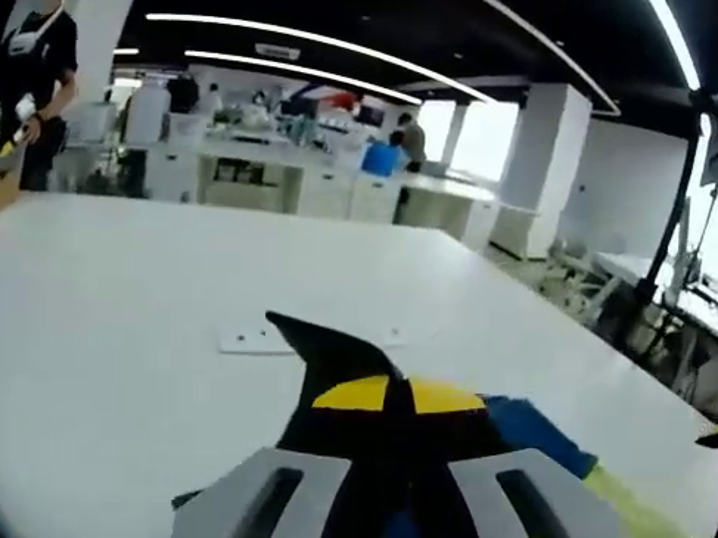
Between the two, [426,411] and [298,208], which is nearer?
[426,411]

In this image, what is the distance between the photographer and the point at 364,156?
2.460 meters

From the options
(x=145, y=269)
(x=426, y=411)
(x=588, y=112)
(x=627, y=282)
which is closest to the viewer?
(x=426, y=411)

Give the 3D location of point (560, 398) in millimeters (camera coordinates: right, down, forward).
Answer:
(295, 204, 370)

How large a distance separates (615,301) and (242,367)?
2343 millimetres

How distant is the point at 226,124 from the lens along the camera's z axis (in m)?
4.586

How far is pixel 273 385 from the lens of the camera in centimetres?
33.5

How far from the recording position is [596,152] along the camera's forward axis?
132.27 inches

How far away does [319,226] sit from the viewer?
0.927m

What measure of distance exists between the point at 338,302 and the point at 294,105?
582.0cm

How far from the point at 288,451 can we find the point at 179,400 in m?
0.286

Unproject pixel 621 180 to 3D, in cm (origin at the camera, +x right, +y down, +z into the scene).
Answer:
(356.1, -115.8, 303.2)

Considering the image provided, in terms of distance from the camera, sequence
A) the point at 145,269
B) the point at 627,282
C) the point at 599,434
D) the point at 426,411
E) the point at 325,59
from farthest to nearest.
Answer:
the point at 325,59 → the point at 627,282 → the point at 145,269 → the point at 599,434 → the point at 426,411

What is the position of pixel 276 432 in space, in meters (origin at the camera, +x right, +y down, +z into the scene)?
(-0.086, 0.163, 0.275)

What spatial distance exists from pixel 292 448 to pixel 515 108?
18.168 ft

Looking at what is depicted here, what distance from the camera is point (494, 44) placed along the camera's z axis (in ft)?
9.735

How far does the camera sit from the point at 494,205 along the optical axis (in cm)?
292.7

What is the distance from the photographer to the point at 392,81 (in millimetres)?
5360

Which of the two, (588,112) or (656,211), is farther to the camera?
(588,112)

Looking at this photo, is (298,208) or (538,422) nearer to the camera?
(538,422)

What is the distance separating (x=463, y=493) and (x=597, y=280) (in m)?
2.648

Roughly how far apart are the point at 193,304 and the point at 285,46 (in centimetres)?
584.5

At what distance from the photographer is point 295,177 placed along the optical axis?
7.748 ft
